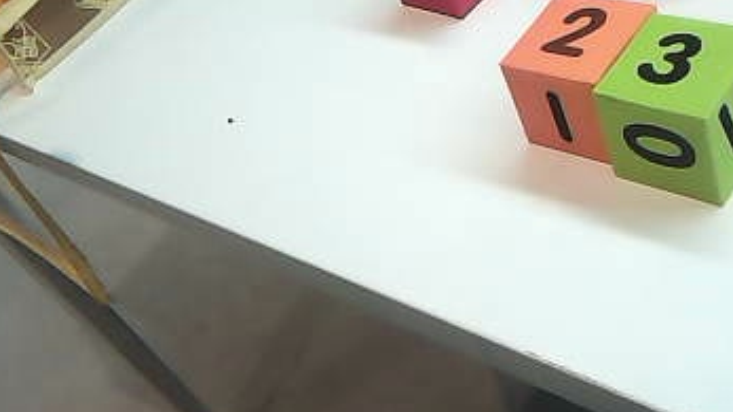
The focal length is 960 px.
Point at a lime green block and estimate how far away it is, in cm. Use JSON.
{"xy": [687, 94], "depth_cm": 36.4}
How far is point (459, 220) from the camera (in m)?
0.431
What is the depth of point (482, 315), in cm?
39.0
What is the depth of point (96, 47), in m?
0.676
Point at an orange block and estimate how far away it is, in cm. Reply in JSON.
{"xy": [579, 34], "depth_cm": 41.0}
